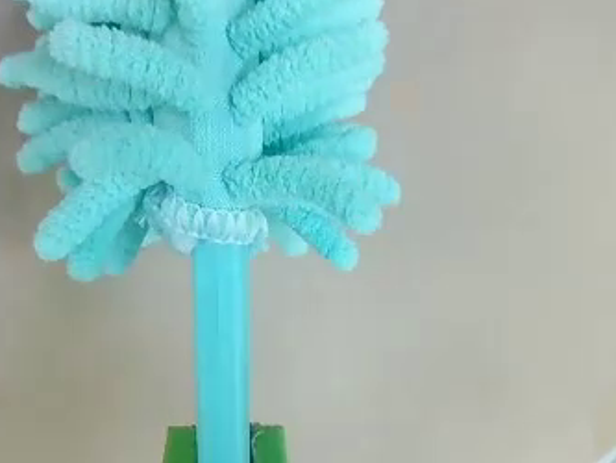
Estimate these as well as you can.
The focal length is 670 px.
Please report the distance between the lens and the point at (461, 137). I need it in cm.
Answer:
26.1 cm
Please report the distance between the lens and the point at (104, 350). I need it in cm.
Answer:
21.7 cm
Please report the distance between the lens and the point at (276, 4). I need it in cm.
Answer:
11.0 cm
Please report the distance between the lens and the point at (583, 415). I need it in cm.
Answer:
32.7 cm
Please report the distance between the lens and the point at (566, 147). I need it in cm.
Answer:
28.6 cm
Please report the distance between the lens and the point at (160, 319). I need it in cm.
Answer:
22.3 cm
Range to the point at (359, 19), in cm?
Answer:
11.9 cm
